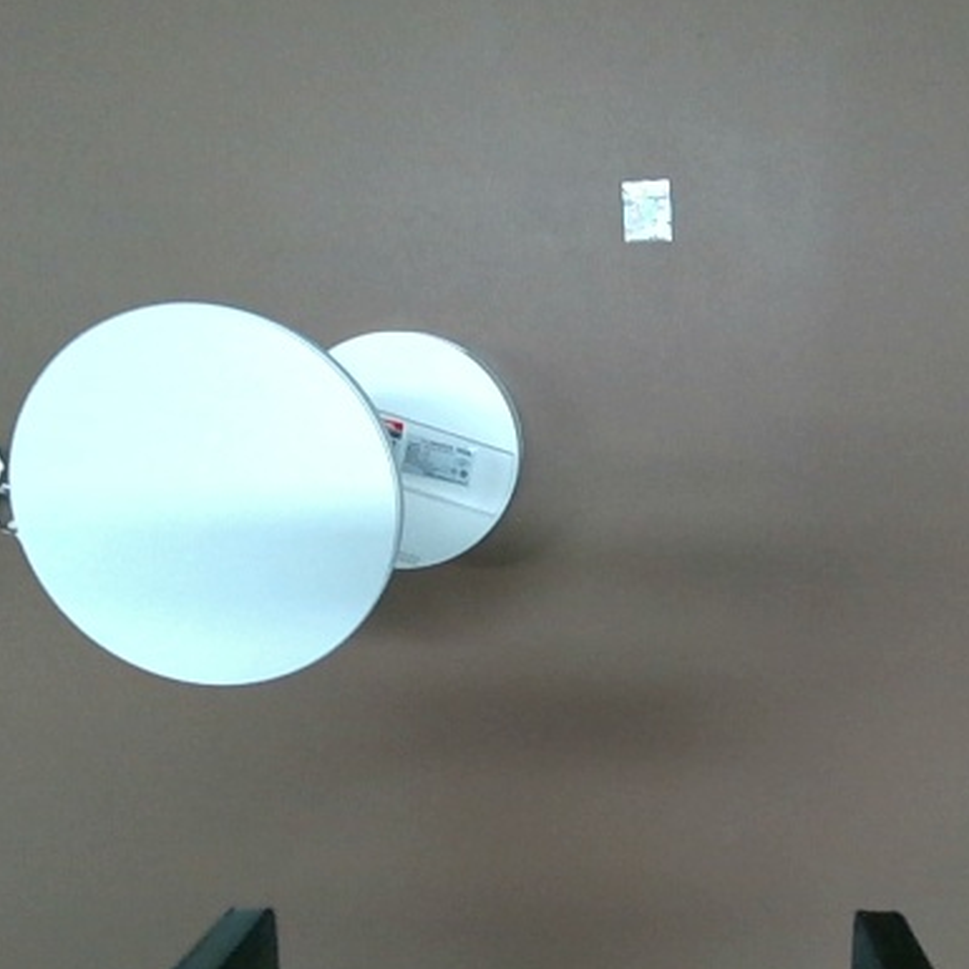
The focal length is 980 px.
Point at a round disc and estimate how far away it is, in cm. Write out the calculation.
Position in the image: (200, 492)
Edge pixels: (13, 493), (398, 493)
Size in the image = 398 - 13 = 385 px
Actual size ≈ 11.4 cm
Depth = focal length * actual size / size in the image = 980 * 11.4 / 385 = 29.0 cm
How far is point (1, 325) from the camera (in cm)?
48.5
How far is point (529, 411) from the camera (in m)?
0.51
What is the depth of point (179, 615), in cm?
30.0
